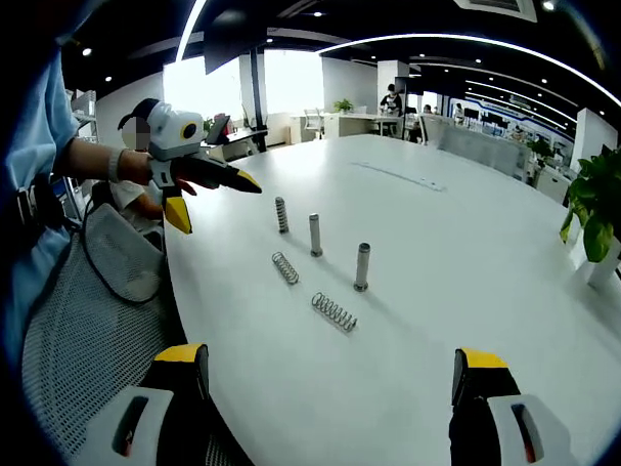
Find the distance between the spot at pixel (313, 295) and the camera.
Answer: ~23.8 cm.
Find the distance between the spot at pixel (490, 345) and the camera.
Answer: ~14.5 cm.
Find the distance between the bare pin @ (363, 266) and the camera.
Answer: ~21.9 cm.
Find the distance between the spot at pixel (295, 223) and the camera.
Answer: ~37.0 cm.
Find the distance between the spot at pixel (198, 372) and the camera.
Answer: ~7.1 cm.
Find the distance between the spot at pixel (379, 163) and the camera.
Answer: ~66.6 cm.
